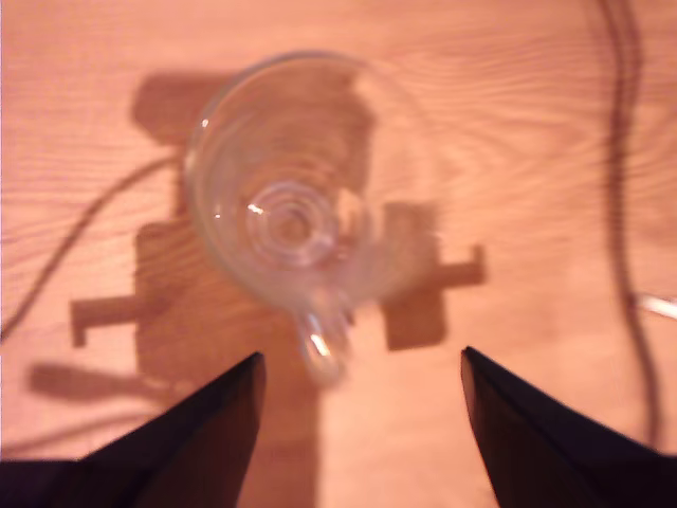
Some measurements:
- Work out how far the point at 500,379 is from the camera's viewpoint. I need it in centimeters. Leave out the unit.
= 11.0
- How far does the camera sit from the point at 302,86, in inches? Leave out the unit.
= 9.2
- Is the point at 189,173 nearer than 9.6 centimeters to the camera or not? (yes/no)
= No
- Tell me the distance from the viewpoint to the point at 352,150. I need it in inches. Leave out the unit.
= 9.3
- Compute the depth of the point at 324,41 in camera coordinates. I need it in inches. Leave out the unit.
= 9.4
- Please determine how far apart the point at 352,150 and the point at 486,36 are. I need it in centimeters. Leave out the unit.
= 9.7
